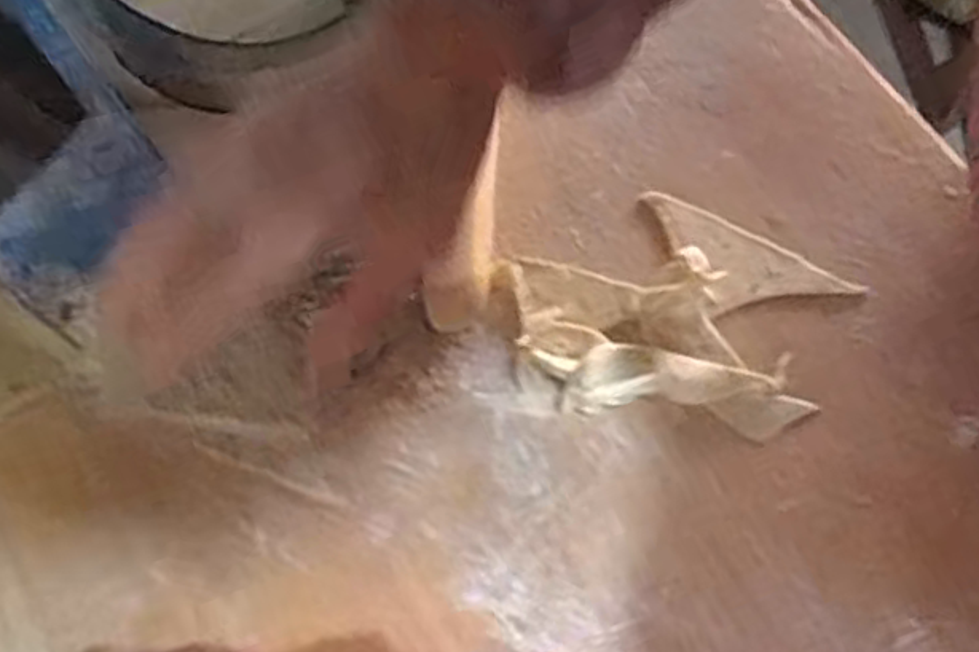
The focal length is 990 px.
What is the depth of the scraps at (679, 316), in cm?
43.0
